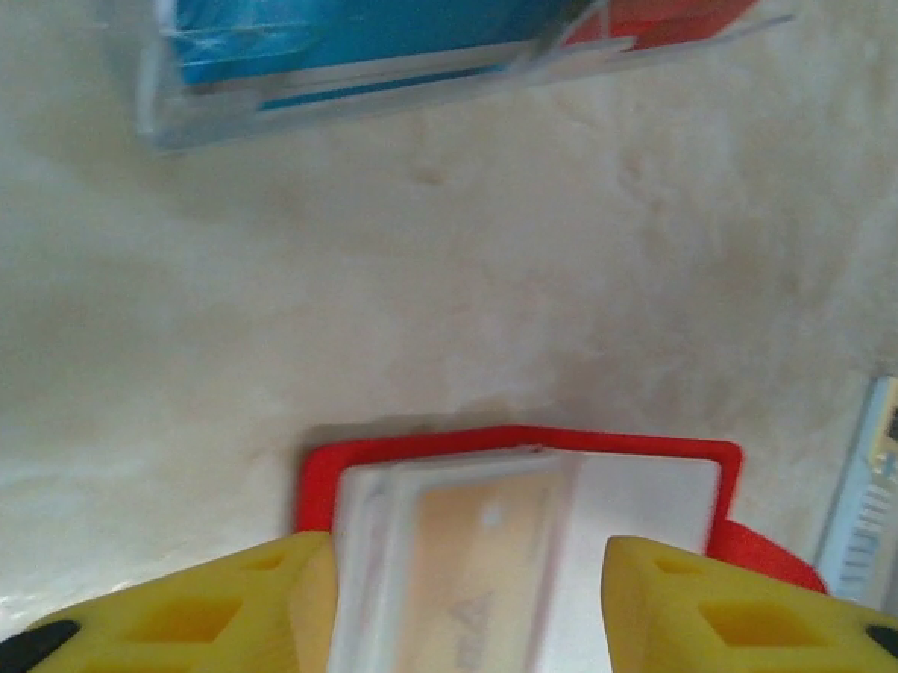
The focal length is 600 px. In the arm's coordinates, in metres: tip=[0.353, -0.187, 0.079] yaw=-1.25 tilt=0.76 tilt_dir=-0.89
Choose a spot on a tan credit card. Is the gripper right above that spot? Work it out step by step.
Tan credit card: pixel (483, 534)
Where the gripper would land: (290, 447)
Offset right in the image ≈ 0.048 m
Offset up in the image ≈ -0.034 m
Image right, in the arm's axes = (cos(yaw), sin(yaw)) = (cos(-1.25), sin(-1.25)) = (0.315, -0.949)
Image up, in the arm's axes = (-sin(yaw), cos(yaw)) = (0.949, 0.315)
Move = offset right × image right + offset up × image up = 0.048 × (0.315, -0.949) + (-0.034) × (0.949, 0.315) = (-0.017, -0.056) m
Goal = tip + move = (0.353, -0.187) + (-0.017, -0.056) = (0.336, -0.243) m
Length of the move = √((-0.017)² + (-0.056)²) = 0.059 m
Lined up (within 0.02 m)? 0.059 ≥ 0.02, so no
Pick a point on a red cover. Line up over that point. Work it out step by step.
Red cover: pixel (325, 476)
Where the gripper would land: (290, 447)
Offset right in the image ≈ 0.006 m
Offset up in the image ≈ -0.007 m
Image right, in the arm's axes = (cos(yaw), sin(yaw)) = (cos(-1.25), sin(-1.25)) = (0.315, -0.949)
Image up, in the arm's axes = (-sin(yaw), cos(yaw)) = (0.949, 0.315)
Move = offset right × image right + offset up × image up = 0.006 × (0.315, -0.949) + (-0.007) × (0.949, 0.315) = (-0.005, -0.008) m
Goal = tip + move = (0.353, -0.187) + (-0.005, -0.008) = (0.348, -0.195) m
Length of the move = √((-0.005)² + (-0.008)²) = 0.009 m
Lined up already (within 0.02 m)? 0.009 < 0.02, so yes
